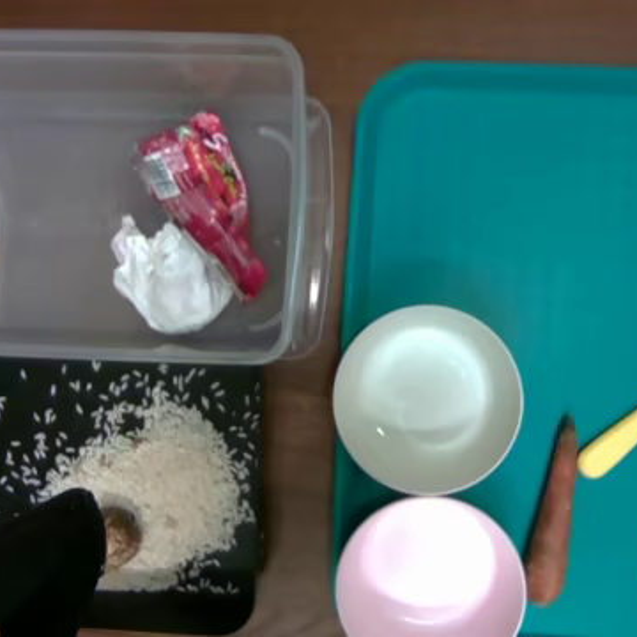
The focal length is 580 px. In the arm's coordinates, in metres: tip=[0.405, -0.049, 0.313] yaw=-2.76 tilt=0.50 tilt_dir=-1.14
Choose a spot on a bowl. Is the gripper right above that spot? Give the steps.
Bowl: at (425, 383)
Going straight down, the gripper lands at: (390, 388)
Gap right in the image ≈ 0.025 m
Gap up in the image ≈ 0.003 m
Image right, in the arm's axes = (cos(yaw), sin(yaw)) = (cos(-2.76), sin(-2.76)) = (-0.928, -0.372)
Image up, in the arm's axes = (-sin(yaw), cos(yaw)) = (0.372, -0.928)
Move = gap right × image right + gap up × image up = 0.025 × (-0.928, -0.372) + 0.003 × (0.372, -0.928) = (-0.022, -0.012) m
Target = tip + move = (0.405, -0.049) + (-0.022, -0.012) = (0.383, -0.061) m
Distance to move = √((-0.022)² + (-0.012)²) = 0.025 m
Lined up (within 0.02 m)? 0.025 ≥ 0.02, so no
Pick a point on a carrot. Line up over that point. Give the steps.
Carrot: at (547, 554)
Going straight down, the gripper lands at: (390, 388)
Gap right in the image ≈ 0.106 m
Gap up in the image ≈ -0.109 m
Image right, in the arm's axes = (cos(yaw), sin(yaw)) = (cos(-2.76), sin(-2.76)) = (-0.928, -0.372)
Image up, in the arm's axes = (-sin(yaw), cos(yaw)) = (0.372, -0.928)
Move = gap right × image right + gap up × image up = 0.106 × (-0.928, -0.372) + (-0.109) × (0.372, -0.928) = (-0.139, 0.062) m
Target = tip + move = (0.405, -0.049) + (-0.139, 0.062) = (0.266, 0.013) m
Distance to move = √((-0.139)² + 0.062²) = 0.152 m
Lined up before moving (within 0.02 m)? 0.152 ≥ 0.02, so no
